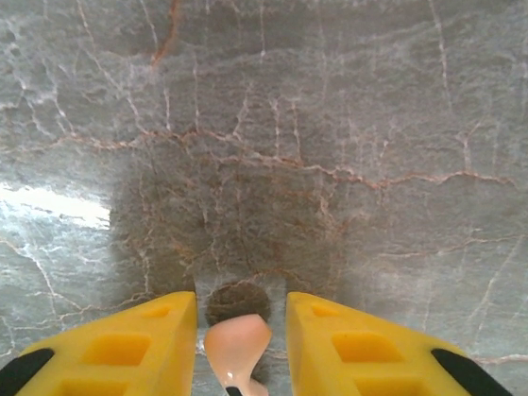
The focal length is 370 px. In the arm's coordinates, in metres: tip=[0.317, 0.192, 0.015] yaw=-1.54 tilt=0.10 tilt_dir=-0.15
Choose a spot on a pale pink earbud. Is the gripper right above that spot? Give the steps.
Pale pink earbud: pixel (235, 343)
Where the gripper would land: (242, 308)
Error right in the picture ~ -0.002 m
Error up in the picture ~ -0.005 m
Picture right, in the arm's axes = (cos(yaw), sin(yaw)) = (cos(-1.54), sin(-1.54)) = (0.031, -1.000)
Picture up, in the arm's axes = (-sin(yaw), cos(yaw)) = (1.000, 0.031)
Move = error right * picture right + error up * picture up = -0.002 * (0.031, -1.000) + (-0.005) * (1.000, 0.031) = (-0.005, 0.002) m
New position = tip + move = (0.317, 0.192) + (-0.005, 0.002) = (0.312, 0.194) m
Distance to move = sqrt((-0.005)**2 + 0.002**2) = 0.005 m
Lined up (within 0.02 m)? 0.005 < 0.02, so yes
